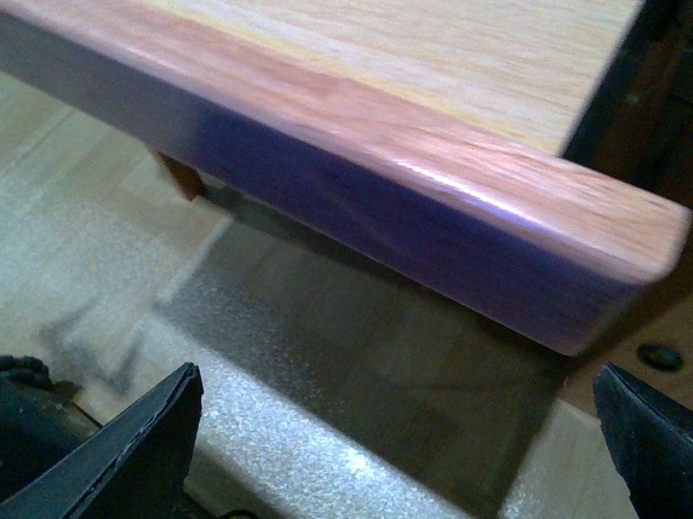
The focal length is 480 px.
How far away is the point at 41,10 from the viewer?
141 millimetres

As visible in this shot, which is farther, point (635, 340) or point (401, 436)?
point (401, 436)

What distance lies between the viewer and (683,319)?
1.290 feet

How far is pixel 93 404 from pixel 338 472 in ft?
1.47

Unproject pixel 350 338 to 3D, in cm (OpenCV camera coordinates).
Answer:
(0.7, 13.5, 82.2)

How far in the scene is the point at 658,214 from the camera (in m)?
0.09

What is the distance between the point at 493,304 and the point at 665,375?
46.5 cm

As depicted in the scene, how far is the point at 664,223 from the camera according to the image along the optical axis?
90 millimetres

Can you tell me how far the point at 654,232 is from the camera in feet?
0.29

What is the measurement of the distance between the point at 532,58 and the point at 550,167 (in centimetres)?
7.5

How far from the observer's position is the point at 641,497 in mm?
85

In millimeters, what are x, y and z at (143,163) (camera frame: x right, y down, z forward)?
(-460, -217, 1103)

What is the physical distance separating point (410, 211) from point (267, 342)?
2.495 feet

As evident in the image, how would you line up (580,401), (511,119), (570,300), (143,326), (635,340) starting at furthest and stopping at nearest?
(143,326) > (580,401) > (635,340) > (511,119) > (570,300)

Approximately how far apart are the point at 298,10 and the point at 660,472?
17.6 cm

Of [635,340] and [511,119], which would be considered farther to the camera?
[635,340]

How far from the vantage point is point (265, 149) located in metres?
0.12

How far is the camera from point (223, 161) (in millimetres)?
145

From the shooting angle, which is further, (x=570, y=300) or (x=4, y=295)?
(x=4, y=295)

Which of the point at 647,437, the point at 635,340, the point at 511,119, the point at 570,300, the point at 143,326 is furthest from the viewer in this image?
the point at 143,326

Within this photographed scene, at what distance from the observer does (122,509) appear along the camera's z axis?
72 millimetres

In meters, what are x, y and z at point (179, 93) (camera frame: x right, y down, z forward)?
(-0.044, -0.043, 0.127)

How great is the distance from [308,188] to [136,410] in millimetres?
70
